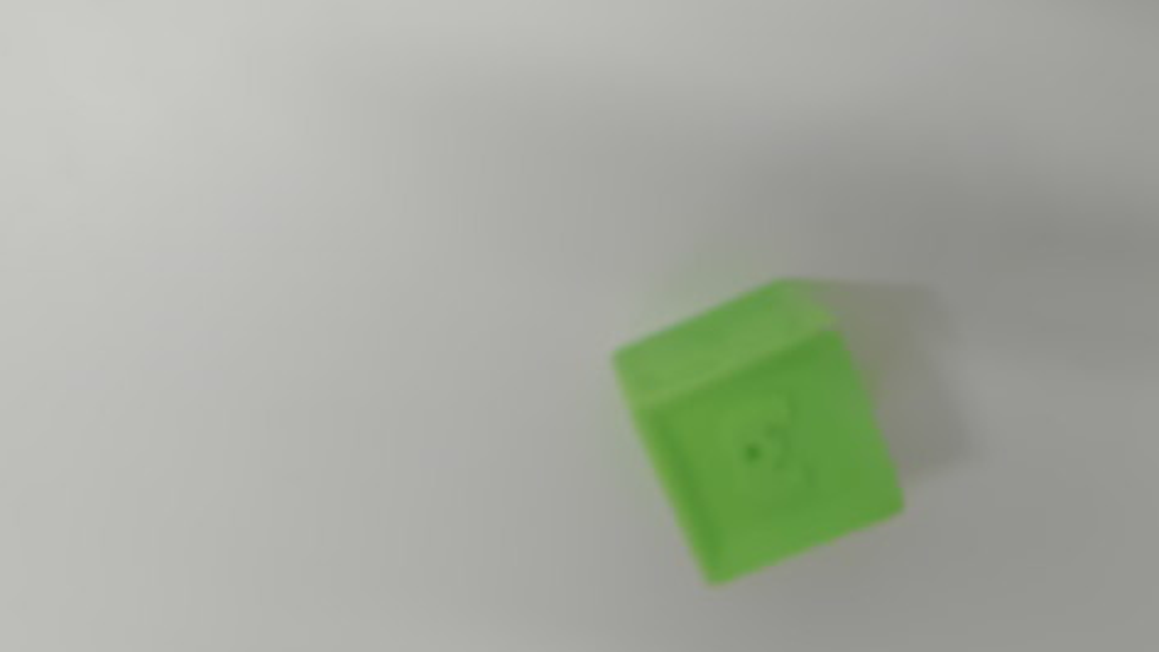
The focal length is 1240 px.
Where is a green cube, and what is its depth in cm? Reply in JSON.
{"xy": [746, 393], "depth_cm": 30.4}
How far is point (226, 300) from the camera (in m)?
0.344
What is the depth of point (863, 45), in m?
0.326
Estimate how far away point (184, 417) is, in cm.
35.4
